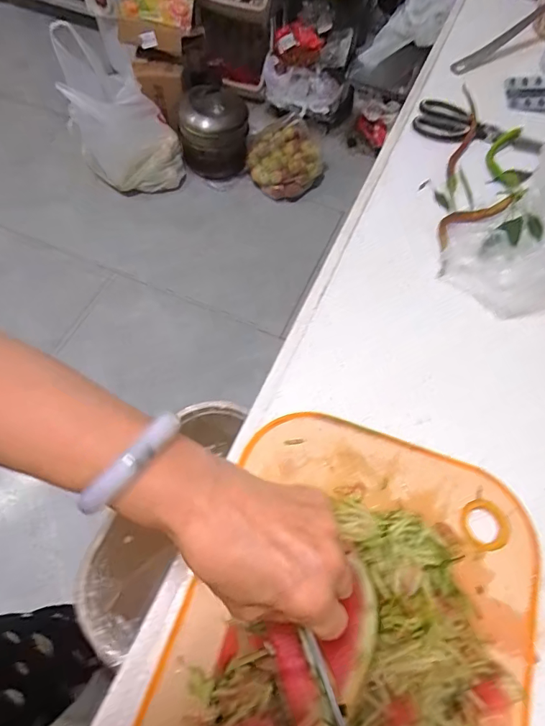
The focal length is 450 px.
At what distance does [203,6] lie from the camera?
1.679 metres

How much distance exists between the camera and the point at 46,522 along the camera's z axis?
1130mm

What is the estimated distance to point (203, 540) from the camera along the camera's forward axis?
0.765 feet

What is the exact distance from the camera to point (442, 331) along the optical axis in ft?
1.682

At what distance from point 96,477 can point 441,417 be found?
342 mm

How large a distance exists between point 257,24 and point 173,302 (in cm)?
123.0

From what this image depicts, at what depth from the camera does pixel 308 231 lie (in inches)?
59.99

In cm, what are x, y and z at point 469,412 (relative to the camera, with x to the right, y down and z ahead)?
(19.9, 5.1, 45.9)

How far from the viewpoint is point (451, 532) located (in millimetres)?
396

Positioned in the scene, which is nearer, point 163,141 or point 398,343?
point 398,343

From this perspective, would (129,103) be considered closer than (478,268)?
No

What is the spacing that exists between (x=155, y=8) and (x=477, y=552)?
1.935 metres

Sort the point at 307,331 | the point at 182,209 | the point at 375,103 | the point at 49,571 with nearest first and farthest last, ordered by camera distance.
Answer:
the point at 307,331, the point at 49,571, the point at 182,209, the point at 375,103

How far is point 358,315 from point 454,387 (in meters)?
0.129

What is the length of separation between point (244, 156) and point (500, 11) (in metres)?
0.998

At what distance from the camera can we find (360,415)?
45.6 cm

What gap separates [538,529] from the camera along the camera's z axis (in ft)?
1.347

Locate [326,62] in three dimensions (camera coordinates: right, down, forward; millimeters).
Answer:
(198, -1110, 1679)

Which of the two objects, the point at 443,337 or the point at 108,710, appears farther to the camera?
the point at 443,337

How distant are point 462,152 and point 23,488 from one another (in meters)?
1.215

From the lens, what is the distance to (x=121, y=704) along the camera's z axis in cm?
33.5

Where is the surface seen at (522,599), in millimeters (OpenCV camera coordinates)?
(208, 197, 378)

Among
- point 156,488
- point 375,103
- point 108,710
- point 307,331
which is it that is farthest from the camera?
point 375,103
